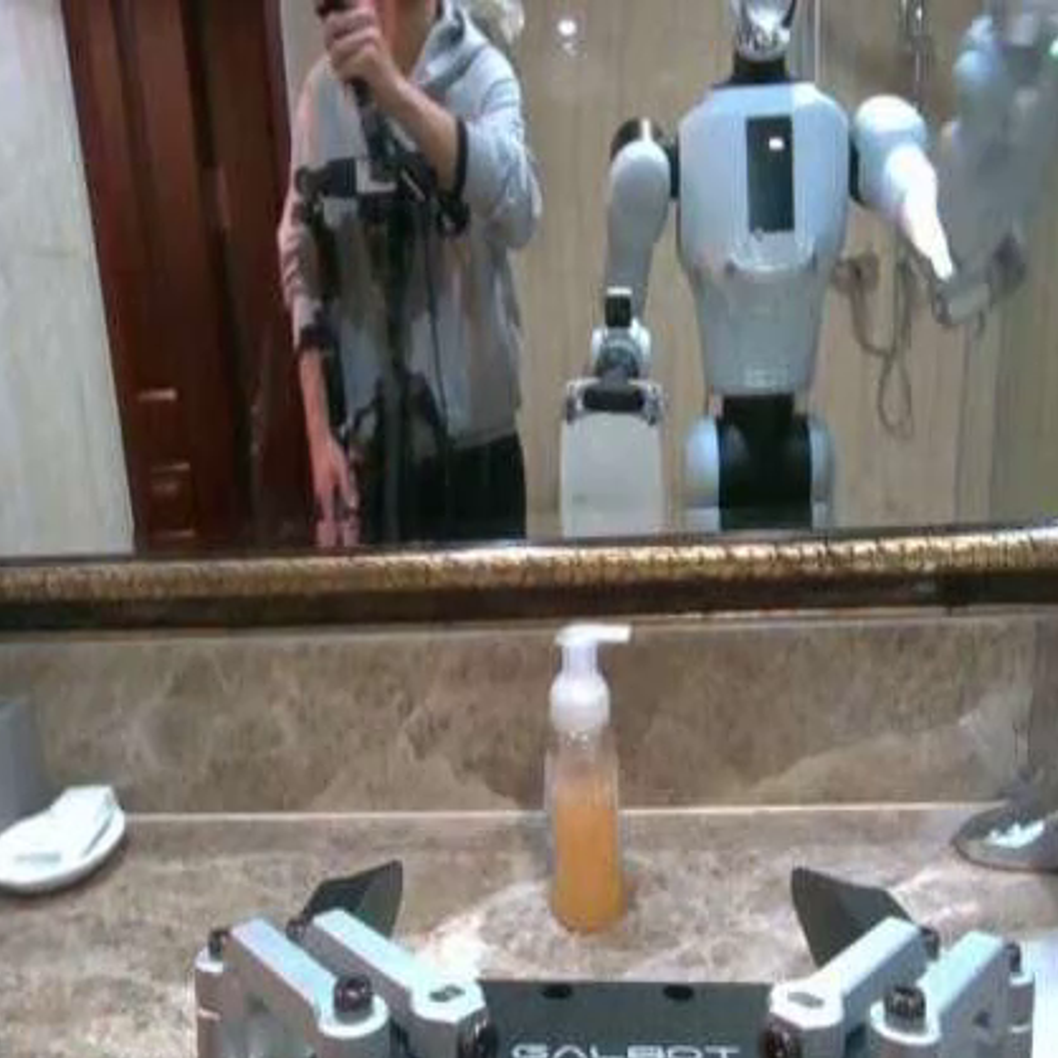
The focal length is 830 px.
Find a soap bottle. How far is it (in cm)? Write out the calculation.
Pixel: (583, 765)
Edge pixels: (547, 777), (615, 778)
Apparent span = sqrt((615 - 547)^2 + (778 - 777)^2) = 68 px
Actual span ≈ 4.1 cm
Depth = focal length * actual span / apparent span = 830 * 4.1 / 68 = 50.0 cm
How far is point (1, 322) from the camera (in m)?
0.858
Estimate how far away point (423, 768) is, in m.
0.606
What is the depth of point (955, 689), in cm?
58.0
